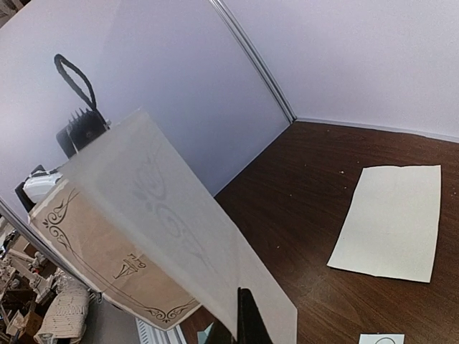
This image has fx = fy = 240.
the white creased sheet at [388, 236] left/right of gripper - right
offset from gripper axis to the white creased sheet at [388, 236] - 269 millimeters right, 162 millimeters down
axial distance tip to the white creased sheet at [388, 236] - 217 millimeters
